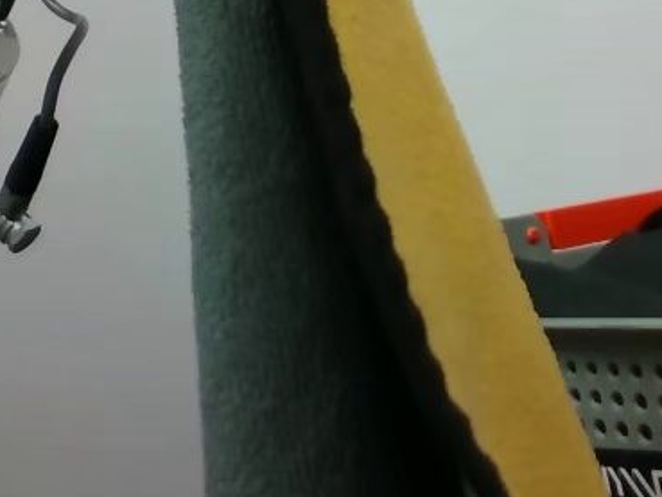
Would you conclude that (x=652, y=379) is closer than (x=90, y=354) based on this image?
Yes

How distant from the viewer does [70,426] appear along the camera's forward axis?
80.5 cm

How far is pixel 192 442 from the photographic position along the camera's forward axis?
86.1 centimetres

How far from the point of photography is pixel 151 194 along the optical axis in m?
0.847

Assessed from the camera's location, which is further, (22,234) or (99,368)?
(99,368)

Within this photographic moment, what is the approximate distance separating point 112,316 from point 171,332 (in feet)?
0.166

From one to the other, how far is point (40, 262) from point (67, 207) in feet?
0.149

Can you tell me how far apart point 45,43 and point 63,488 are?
0.324m

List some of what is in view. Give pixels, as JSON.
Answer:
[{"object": "towel", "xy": [282, 287]}]

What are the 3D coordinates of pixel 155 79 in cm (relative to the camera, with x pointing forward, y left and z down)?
(85.2, 13.9, -13.3)

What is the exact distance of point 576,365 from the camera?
1.303ft

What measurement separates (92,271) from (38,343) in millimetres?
65

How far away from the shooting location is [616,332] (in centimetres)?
37.2

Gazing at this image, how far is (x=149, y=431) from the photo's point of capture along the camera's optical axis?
2.756ft

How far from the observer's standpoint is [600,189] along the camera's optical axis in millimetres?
756

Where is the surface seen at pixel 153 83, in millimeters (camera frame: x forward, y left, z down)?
(851, 140, -130)

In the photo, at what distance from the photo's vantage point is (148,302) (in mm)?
842

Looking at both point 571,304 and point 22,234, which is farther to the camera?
point 571,304
